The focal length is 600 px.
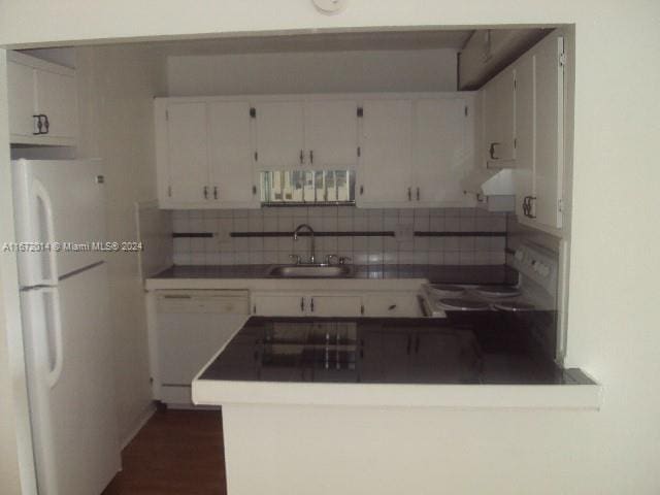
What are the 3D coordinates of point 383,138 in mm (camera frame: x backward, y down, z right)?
(-4258, -777, 379)

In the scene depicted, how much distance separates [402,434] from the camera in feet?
7.25

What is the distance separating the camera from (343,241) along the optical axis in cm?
466

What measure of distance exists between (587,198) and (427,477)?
116 centimetres

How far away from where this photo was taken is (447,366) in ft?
7.38

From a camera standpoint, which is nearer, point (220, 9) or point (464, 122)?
point (220, 9)

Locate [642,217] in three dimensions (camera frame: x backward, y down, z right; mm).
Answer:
(-2068, -106, 1085)

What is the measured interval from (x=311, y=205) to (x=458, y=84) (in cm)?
141

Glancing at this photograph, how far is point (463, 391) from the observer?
2.05 m

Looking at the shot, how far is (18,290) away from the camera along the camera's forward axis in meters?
2.43

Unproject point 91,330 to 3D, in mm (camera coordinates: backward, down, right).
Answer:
(-2930, 408, -1173)

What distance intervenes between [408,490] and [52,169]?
1.97 meters

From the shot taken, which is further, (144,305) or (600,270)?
(144,305)

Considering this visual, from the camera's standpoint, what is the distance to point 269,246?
4707 mm

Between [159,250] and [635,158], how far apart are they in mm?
3317

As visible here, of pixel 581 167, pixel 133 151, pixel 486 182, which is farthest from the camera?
pixel 133 151

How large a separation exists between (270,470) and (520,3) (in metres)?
1.90

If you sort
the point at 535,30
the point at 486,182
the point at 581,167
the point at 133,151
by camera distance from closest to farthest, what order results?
the point at 581,167 → the point at 535,30 → the point at 486,182 → the point at 133,151

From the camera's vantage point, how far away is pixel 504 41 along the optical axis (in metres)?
2.77

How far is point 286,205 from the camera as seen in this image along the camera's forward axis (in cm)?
444

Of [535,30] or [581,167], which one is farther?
[535,30]

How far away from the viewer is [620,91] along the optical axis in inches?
79.7

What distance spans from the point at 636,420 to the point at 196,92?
3.70m
